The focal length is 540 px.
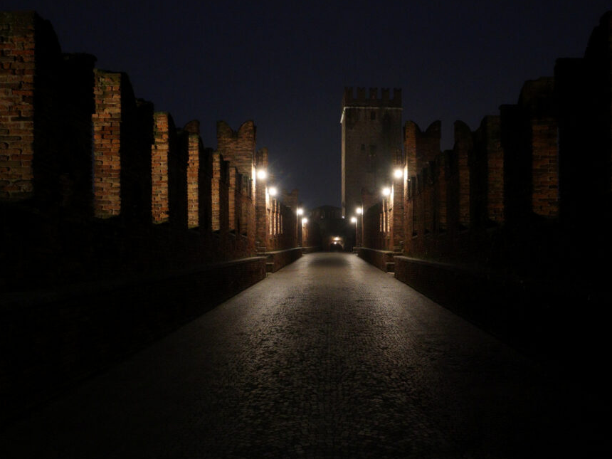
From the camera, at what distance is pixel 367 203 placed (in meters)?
51.0

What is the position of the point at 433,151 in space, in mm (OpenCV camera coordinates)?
(6685, -4119, 28354)

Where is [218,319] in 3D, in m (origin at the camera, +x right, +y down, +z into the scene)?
(-1.62, 1.66, 10.06)

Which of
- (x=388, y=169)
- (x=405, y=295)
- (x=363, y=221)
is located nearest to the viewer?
(x=405, y=295)

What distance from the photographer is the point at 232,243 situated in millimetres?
20168

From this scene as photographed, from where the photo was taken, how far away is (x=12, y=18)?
6.39 metres

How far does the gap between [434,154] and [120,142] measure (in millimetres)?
21694

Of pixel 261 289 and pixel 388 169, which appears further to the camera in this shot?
pixel 388 169

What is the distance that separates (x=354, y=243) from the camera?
7411 centimetres

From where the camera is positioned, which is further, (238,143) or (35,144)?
(238,143)

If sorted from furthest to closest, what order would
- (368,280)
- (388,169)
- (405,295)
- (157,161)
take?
(388,169) > (368,280) > (405,295) > (157,161)

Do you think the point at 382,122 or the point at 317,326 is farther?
the point at 382,122

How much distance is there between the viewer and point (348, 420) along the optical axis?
4.24 m

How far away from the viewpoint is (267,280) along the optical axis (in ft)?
69.3

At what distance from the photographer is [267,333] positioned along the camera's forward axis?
834cm

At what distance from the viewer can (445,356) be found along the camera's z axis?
658 cm

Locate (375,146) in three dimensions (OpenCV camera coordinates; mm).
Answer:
(9011, -10805, 70209)

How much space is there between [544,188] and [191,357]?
22.0 ft

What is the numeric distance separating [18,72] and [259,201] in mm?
23145

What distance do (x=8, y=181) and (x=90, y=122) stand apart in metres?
2.22

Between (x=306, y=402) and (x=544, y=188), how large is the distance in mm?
6745

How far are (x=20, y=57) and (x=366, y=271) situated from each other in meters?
21.2

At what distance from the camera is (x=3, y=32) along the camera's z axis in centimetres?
638
